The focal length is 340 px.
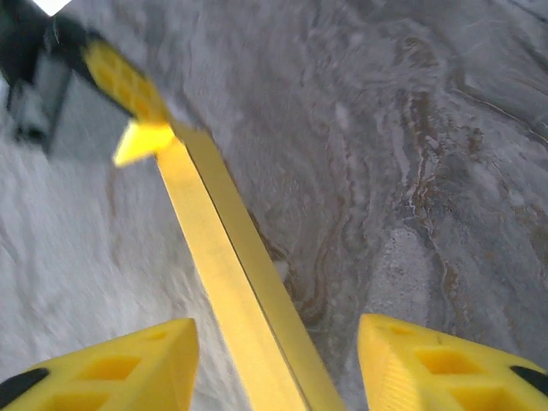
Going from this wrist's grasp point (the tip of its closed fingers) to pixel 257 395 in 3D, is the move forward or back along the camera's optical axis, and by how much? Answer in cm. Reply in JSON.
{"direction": "forward", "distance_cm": 7.8}

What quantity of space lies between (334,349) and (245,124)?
9.78 inches

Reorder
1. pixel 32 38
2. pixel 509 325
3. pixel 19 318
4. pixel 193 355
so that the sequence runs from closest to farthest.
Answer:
pixel 193 355 → pixel 32 38 → pixel 509 325 → pixel 19 318

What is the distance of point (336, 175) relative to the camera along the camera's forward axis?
343mm

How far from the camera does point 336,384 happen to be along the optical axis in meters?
0.280

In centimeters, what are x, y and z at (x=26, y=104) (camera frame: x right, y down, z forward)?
(-12.4, -5.1, 16.5)

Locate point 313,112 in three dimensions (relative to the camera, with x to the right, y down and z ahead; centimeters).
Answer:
(4.3, -10.4, 37.2)

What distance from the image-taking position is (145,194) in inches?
14.19

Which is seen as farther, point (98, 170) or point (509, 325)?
point (98, 170)

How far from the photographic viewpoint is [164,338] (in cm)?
7.8

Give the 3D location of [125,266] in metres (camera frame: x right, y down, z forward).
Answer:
(-0.151, 0.061, 0.336)

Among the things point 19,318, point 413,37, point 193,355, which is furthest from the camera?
point 413,37

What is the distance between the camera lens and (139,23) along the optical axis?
0.450 m

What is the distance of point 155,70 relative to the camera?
1.372ft

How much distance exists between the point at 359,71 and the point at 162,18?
0.276 m

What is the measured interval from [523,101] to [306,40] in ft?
0.814

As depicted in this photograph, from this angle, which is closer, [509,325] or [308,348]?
[308,348]

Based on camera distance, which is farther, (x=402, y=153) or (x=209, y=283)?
(x=402, y=153)

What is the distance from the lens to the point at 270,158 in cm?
35.9

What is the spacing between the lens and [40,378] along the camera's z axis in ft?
0.203

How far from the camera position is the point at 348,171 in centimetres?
34.4

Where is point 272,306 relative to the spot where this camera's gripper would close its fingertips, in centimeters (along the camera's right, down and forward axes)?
(-0.2, 1.8, 8.4)

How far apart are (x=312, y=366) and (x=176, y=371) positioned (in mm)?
113

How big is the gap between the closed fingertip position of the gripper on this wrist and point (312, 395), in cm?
9.2

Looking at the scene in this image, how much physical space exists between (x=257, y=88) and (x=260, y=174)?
11.1 cm

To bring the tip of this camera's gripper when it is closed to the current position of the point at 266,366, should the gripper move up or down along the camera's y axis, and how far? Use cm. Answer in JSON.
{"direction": "down", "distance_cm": 4.6}

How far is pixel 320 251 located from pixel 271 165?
10.4 centimetres
